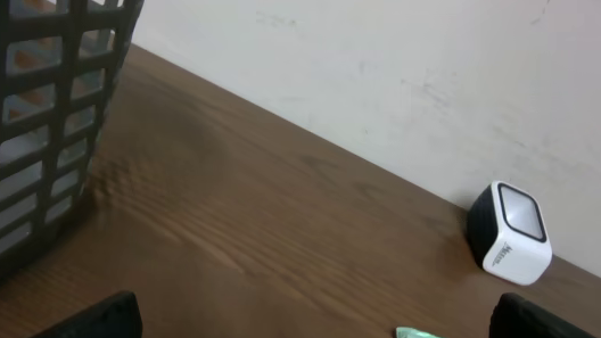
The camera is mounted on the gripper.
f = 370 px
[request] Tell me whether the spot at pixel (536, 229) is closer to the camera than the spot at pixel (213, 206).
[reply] Nope.
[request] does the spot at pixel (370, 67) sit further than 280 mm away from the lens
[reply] Yep.
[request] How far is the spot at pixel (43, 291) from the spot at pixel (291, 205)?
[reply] It comes to 246 mm.
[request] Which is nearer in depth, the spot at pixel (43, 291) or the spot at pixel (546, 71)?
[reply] Pretty sure it's the spot at pixel (43, 291).
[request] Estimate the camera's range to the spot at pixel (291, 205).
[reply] Maybe 425 mm.
